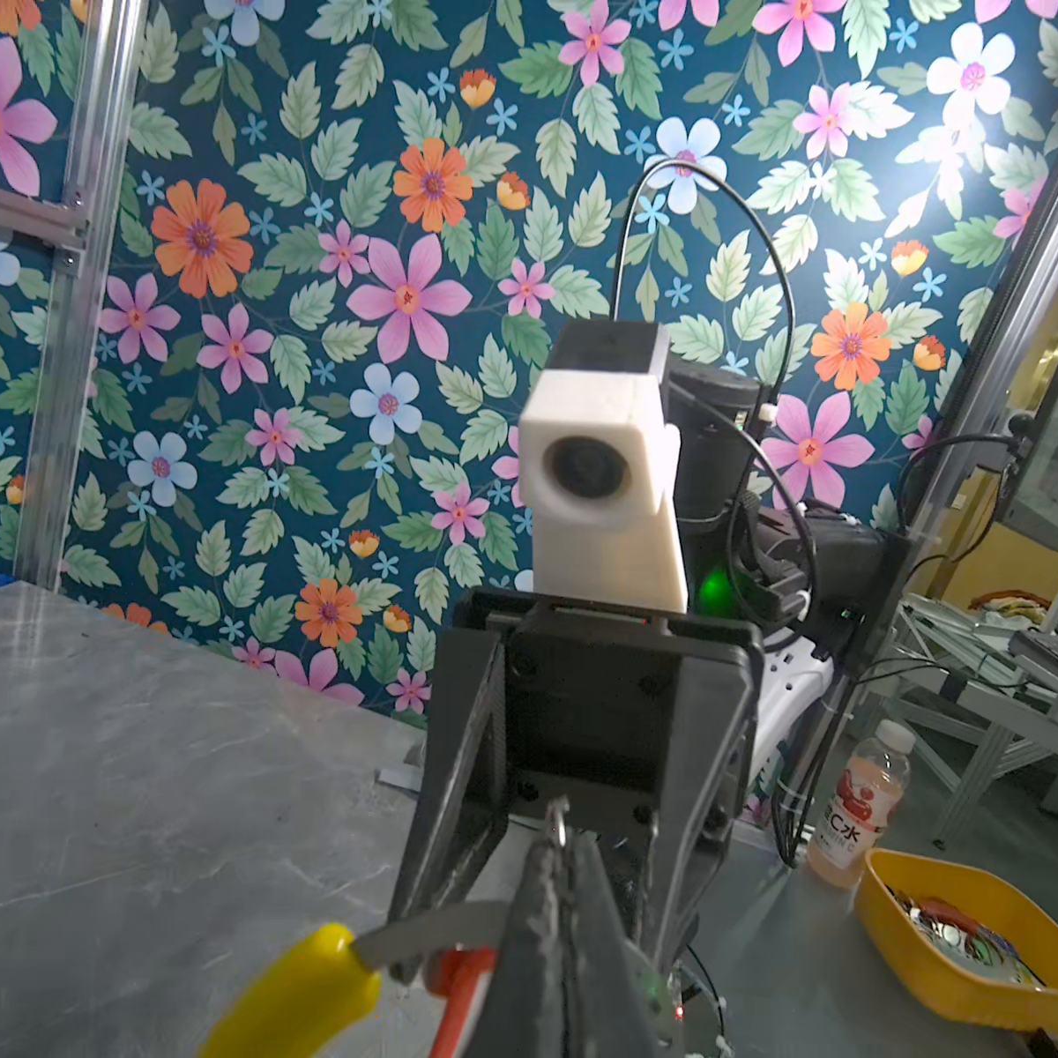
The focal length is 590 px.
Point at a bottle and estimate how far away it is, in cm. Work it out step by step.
Pixel: (875, 777)
Opposite edges: (824, 879), (903, 725)
Apparent size = sqrt((903 - 824)^2 + (879 - 725)^2) = 173 px
Actual size: about 20.0 cm
Distance = focal length * actual size / apparent size = 590 * 20.0 / 173 = 68.2 cm
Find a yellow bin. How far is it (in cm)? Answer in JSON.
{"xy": [998, 1004], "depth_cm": 58.1}
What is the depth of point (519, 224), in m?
0.669
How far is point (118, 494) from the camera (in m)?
0.755
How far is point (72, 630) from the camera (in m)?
0.666
